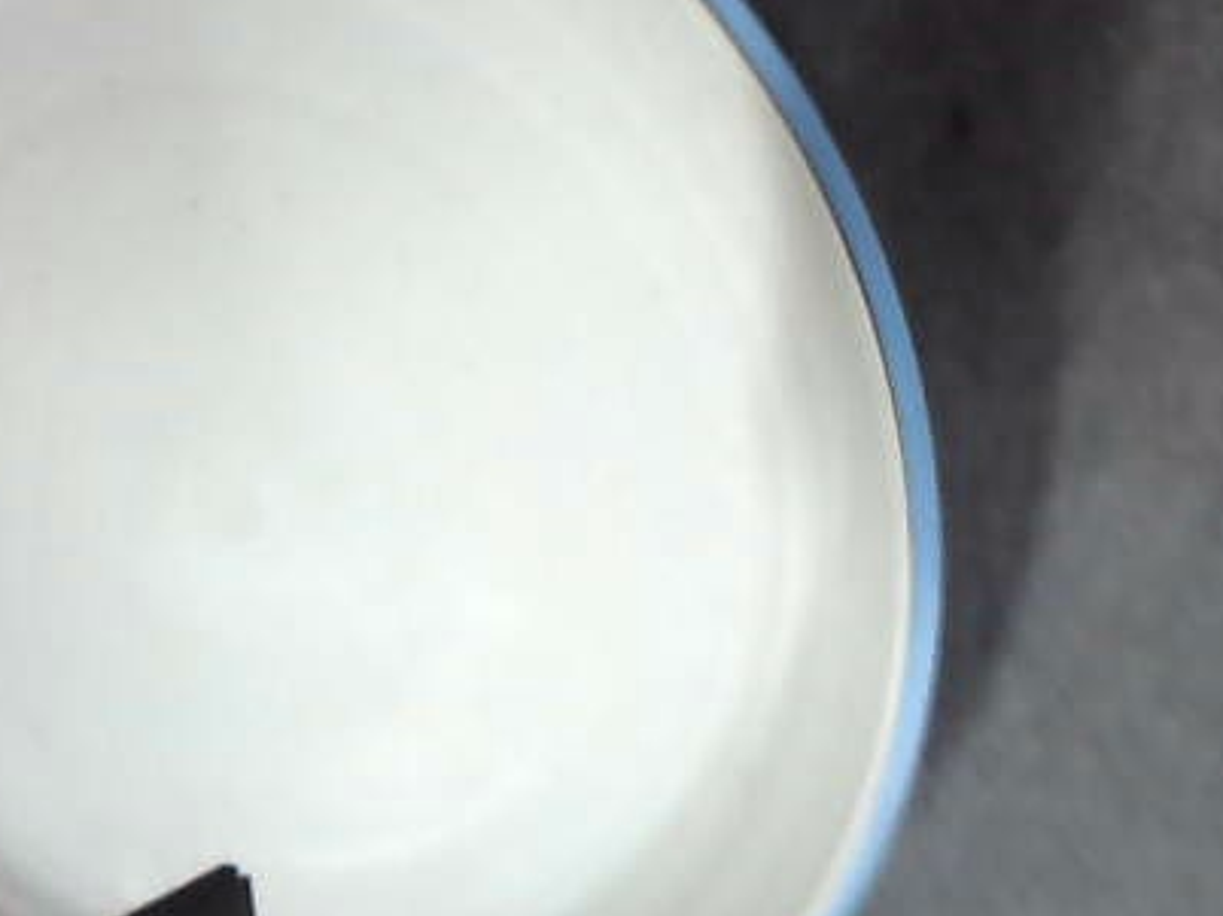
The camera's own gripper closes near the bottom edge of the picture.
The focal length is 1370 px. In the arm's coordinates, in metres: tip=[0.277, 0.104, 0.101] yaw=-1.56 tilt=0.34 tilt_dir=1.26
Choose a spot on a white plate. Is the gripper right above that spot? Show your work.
White plate: at (351, 436)
Going straight down, the gripper lands at: (881, 732)
Gap right in the image ≈ -0.087 m
Gap up in the image ≈ 0.027 m
Image right, in the arm's axes = (cos(yaw), sin(yaw)) = (cos(-1.56), sin(-1.56)) = (0.011, -1.000)
Image up, in the arm's axes = (-sin(yaw), cos(yaw)) = (1.000, 0.011)
Move = gap right × image right + gap up × image up = -0.087 × (0.011, -1.000) + 0.027 × (1.000, 0.011) = (0.026, 0.087) m
New position = tip + move = (0.277, 0.104) + (0.026, 0.087) = (0.303, 0.191) m
Length of the move = √(0.026² + 0.087²) = 0.091 m
Lined up (within 0.02 m)? 0.091 ≥ 0.02, so no
